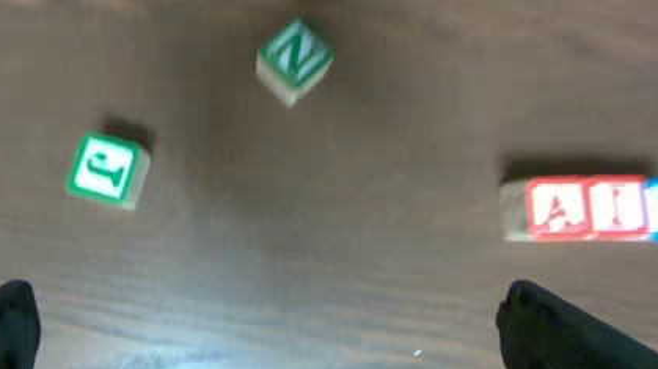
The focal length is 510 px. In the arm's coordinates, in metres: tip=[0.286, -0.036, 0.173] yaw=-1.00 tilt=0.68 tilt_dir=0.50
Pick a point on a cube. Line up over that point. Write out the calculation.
Cube: at (294, 57)
Spot straight below the gripper: (242, 267)
Gap right in the image ≈ 0.024 m
Gap up in the image ≈ 0.107 m
Image right, in the arm's axes = (cos(yaw), sin(yaw)) = (cos(-1.00), sin(-1.00)) = (0.540, -0.841)
Image up, in the arm's axes = (-sin(yaw), cos(yaw)) = (0.841, 0.540)
Move = gap right · image right + gap up · image up = 0.024 · (0.540, -0.841) + 0.107 · (0.841, 0.540) = (0.103, 0.038) m
Goal = tip + move = (0.286, -0.036) + (0.103, 0.038) = (0.389, 0.002) m
Distance to move = √(0.103² + 0.038²) = 0.110 m
Already lined up (within 0.02 m)? 0.110 ≥ 0.02, so no
